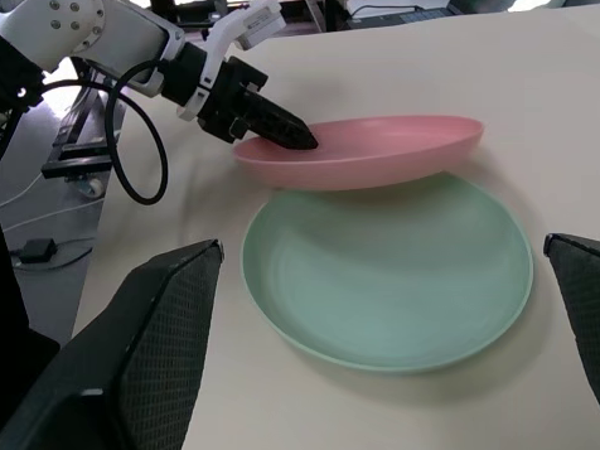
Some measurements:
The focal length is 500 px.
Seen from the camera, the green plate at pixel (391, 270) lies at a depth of 32.8 cm.
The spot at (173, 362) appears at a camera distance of 7.6 cm.
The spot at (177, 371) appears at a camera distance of 7.8 cm.
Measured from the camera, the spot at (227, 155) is 44.0 cm away.
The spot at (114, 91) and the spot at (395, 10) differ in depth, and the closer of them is the spot at (114, 91).
